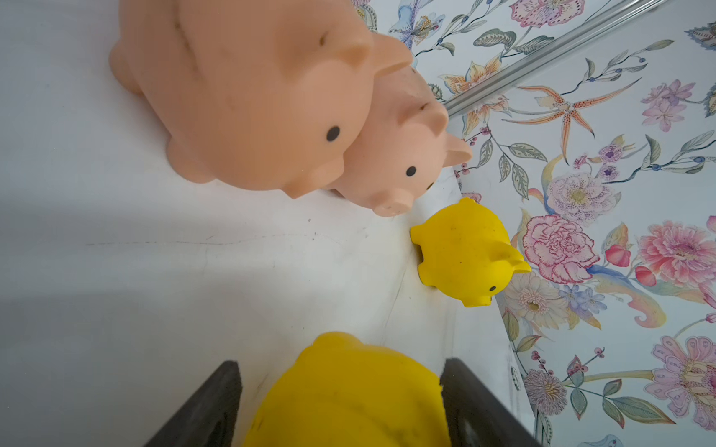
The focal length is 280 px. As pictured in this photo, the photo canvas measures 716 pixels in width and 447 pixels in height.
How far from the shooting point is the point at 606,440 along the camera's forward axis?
2.061 feet

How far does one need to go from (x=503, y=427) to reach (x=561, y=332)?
0.767 m

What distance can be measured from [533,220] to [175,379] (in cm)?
78.9

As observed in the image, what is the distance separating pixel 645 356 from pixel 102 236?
34.53 inches

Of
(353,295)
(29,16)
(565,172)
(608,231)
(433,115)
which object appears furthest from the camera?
(565,172)

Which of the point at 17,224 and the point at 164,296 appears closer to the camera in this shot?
the point at 17,224

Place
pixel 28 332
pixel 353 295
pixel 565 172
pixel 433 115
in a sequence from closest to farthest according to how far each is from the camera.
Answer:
pixel 28 332
pixel 433 115
pixel 353 295
pixel 565 172

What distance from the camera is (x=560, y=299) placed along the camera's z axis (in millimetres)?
680

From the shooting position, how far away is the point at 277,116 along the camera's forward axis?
10.0cm

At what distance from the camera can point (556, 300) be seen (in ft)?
2.242

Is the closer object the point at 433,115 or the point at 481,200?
the point at 433,115

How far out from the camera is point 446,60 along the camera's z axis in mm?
675

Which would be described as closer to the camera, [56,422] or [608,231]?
[56,422]

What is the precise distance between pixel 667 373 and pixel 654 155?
1.328ft

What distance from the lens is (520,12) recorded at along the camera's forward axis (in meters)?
0.595

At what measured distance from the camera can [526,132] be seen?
2.411ft

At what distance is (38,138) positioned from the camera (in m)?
0.096

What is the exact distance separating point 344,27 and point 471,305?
31.7 cm

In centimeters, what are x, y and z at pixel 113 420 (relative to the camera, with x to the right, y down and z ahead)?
(-8.5, 6.4, 9.3)

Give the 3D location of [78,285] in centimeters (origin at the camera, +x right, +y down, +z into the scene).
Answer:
(-10.0, 2.1, 9.5)

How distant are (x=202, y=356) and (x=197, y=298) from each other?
0.024 metres

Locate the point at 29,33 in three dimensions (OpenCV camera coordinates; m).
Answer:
(-0.130, -0.070, 0.102)

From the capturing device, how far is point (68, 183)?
3.91 inches
